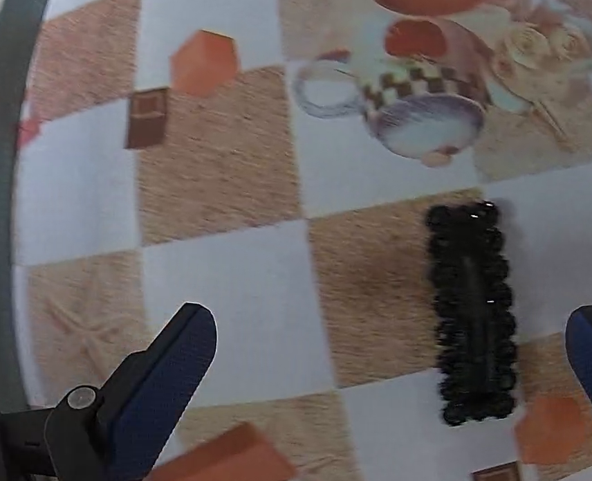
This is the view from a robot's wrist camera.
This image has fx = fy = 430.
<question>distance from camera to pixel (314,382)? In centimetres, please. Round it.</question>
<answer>~15 centimetres</answer>
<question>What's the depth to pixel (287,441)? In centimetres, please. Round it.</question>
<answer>~15 centimetres</answer>
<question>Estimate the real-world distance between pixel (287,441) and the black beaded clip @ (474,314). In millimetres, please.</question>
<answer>~82 millimetres</answer>
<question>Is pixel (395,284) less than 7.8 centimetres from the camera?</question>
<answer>Nope</answer>
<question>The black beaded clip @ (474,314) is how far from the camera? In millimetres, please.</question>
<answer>~135 millimetres</answer>
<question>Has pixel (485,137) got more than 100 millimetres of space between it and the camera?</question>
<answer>Yep</answer>
